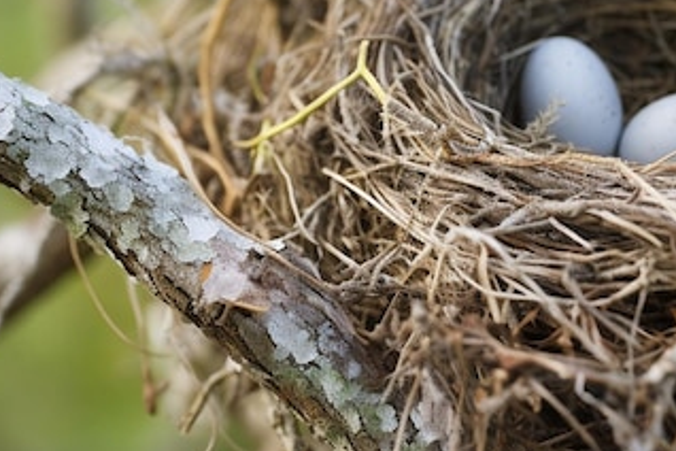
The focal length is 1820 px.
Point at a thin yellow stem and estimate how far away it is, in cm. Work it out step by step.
Position in the image: (324, 98)
Edge pixels: (241, 145), (373, 73)
Span in the image = √((373 - 241)² + (145 - 73)²) = 150 px
Real span ≈ 3.4 cm
Depth = focal length · real span / span in the image = 1820 · 3.4 / 150 = 41.3 cm
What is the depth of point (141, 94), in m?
0.464
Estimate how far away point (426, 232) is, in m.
0.379
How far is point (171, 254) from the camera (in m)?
0.366
